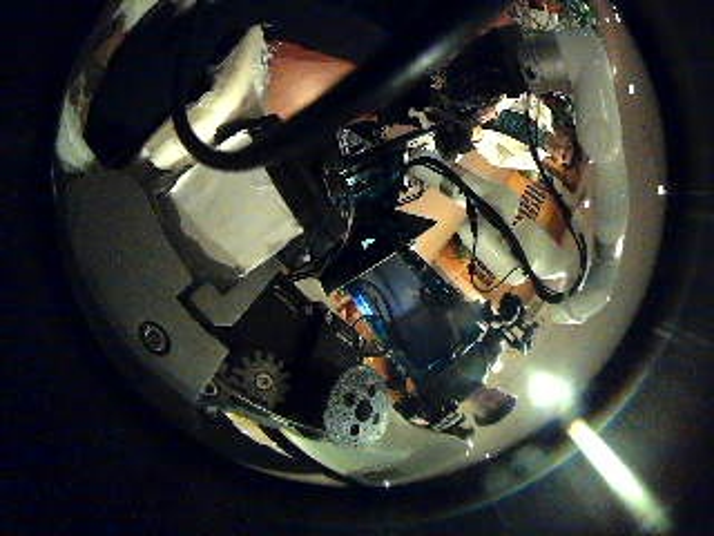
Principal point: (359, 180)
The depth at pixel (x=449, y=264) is 393.6cm.
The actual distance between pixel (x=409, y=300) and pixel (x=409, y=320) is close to 9.4cm.
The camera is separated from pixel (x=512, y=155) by 89.4cm.
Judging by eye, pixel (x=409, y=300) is 64.3cm from the camera.
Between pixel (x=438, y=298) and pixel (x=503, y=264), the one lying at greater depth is pixel (x=438, y=298).
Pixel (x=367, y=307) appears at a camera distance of 61.4cm.
